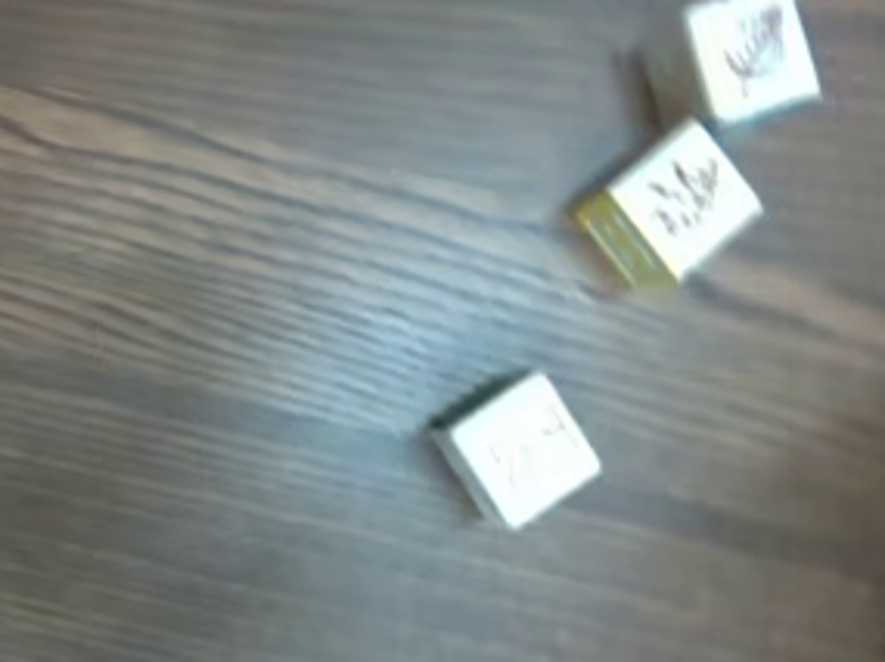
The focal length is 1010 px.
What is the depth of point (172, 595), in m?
0.286
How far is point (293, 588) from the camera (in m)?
0.288
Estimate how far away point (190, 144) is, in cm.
28.3
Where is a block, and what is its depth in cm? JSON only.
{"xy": [517, 449], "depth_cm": 26.0}
